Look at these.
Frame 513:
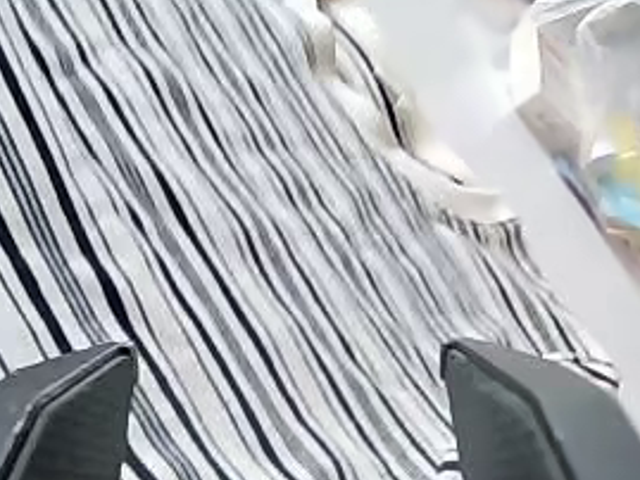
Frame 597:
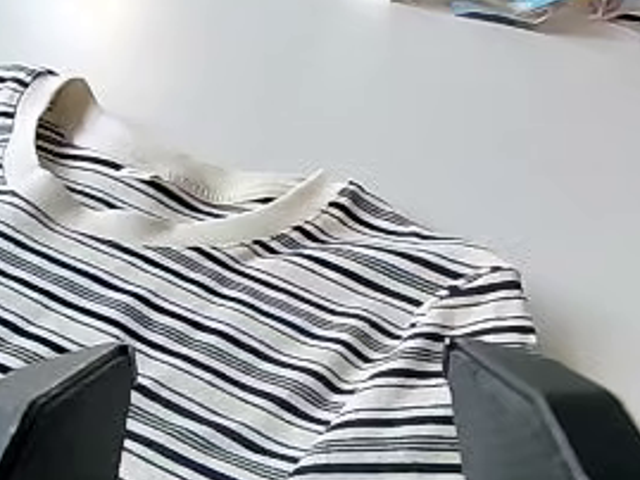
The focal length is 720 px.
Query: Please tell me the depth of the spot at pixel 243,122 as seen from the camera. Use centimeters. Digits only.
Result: 39.6
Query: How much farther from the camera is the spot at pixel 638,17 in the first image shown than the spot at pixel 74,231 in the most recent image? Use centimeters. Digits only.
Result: 25.1
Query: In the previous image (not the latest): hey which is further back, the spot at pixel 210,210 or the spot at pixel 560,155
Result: spot at pixel 560,155
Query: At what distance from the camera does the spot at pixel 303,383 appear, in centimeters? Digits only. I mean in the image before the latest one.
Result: 18.4
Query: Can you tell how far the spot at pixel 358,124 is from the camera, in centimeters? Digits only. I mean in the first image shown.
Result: 31.6
